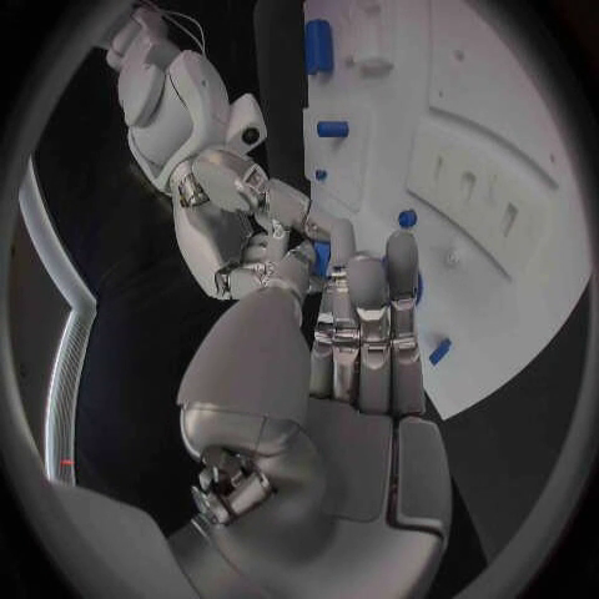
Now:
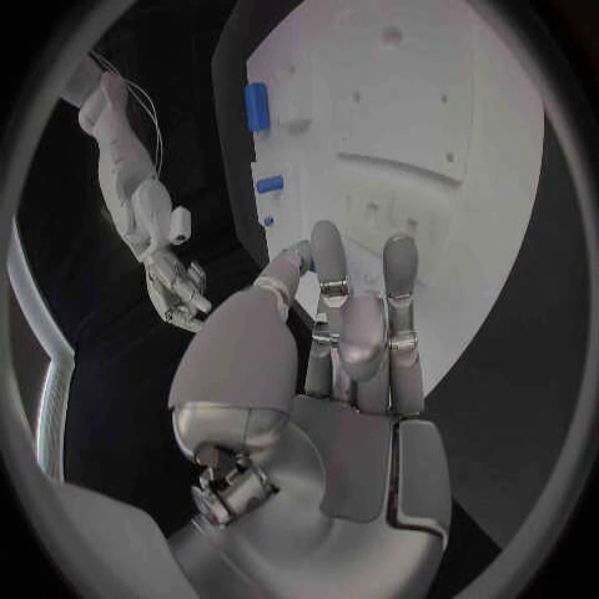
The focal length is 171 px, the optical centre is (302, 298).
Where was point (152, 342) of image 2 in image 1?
[174, 298]
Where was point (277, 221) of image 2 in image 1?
[331, 174]
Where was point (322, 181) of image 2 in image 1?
[404, 135]
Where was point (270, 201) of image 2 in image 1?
[326, 150]
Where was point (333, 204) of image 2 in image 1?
[417, 163]
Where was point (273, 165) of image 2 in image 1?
[334, 111]
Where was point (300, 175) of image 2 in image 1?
[373, 124]
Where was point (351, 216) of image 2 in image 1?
[438, 182]
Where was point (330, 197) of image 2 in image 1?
[412, 155]
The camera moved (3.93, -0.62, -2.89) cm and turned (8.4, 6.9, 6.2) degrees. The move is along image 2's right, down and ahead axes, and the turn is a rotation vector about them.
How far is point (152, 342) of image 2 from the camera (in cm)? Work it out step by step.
In image 1: (174, 298)
Lens distortion: too large to triangulate
Estimated depth ≈ 81.4 cm
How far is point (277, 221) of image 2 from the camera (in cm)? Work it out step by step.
In image 1: (331, 174)
Lens distortion: too large to triangulate
Estimated depth ≈ 25.3 cm
